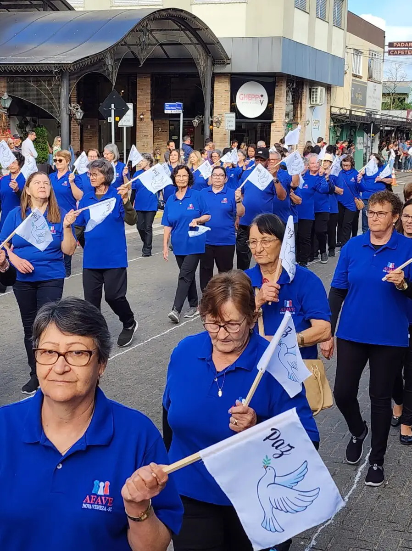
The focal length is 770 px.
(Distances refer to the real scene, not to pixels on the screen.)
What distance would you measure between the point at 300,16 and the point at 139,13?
41.8ft

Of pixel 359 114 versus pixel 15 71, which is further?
pixel 359 114

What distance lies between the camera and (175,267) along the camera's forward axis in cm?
1385

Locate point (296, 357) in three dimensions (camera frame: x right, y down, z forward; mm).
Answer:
(393, 359, 3359)

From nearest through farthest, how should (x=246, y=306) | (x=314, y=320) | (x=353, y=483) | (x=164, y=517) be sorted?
(x=164, y=517), (x=246, y=306), (x=314, y=320), (x=353, y=483)

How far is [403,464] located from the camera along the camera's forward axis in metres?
5.60

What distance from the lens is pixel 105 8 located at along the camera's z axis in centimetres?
3550

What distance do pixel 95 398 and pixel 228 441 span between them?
1.54ft

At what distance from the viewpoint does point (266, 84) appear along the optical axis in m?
34.6

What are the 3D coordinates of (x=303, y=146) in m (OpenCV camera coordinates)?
(4.83, -6.36, 37.94)

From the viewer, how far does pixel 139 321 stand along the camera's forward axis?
9766 millimetres

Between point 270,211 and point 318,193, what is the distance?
2871 millimetres

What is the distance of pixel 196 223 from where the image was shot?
968cm

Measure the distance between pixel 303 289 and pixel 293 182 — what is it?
8.11 metres

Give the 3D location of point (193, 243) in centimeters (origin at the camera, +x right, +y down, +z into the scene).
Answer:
(-16, -41, 985)

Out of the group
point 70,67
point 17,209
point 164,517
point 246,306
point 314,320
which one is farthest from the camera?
point 70,67

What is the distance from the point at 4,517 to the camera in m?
2.35

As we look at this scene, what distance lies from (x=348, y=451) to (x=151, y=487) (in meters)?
3.59

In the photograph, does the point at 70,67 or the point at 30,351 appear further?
the point at 70,67

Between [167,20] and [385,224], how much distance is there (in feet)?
83.0

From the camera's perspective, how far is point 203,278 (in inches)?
409

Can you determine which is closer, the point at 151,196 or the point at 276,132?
the point at 151,196

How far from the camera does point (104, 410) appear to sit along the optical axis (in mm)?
2475
